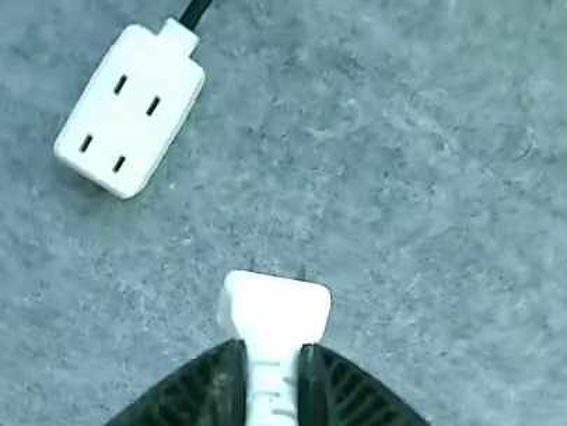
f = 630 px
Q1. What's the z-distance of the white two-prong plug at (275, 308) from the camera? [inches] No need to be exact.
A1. 5 in

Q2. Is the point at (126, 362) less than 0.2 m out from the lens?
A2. no

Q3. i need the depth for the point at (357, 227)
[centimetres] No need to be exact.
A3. 23 cm

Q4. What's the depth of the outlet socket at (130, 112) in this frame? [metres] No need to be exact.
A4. 0.21 m

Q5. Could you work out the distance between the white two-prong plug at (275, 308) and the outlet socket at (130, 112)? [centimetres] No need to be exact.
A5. 10 cm

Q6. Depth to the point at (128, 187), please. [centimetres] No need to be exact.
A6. 21 cm

